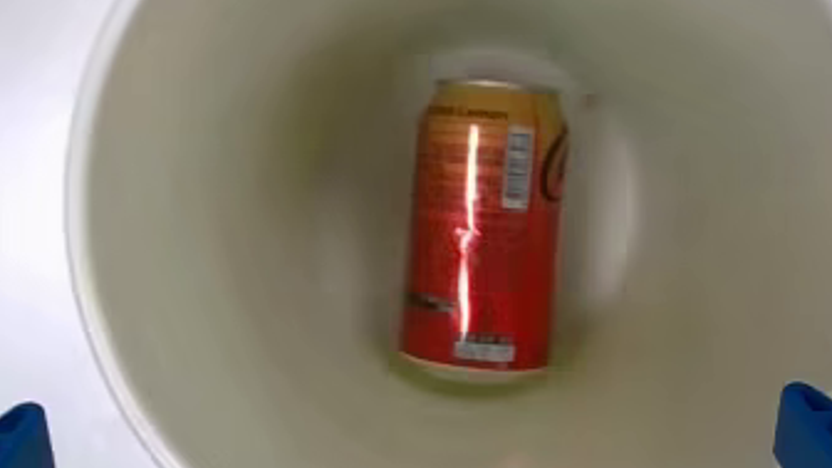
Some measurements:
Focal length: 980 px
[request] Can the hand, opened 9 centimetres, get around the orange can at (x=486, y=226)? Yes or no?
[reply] yes
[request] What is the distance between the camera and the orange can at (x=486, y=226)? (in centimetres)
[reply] 38.8 centimetres
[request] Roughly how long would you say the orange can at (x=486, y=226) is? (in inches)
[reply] 4.6 inches
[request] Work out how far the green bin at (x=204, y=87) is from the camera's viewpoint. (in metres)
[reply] 0.314 metres
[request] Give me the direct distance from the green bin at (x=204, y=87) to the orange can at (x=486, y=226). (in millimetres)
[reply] 131 millimetres
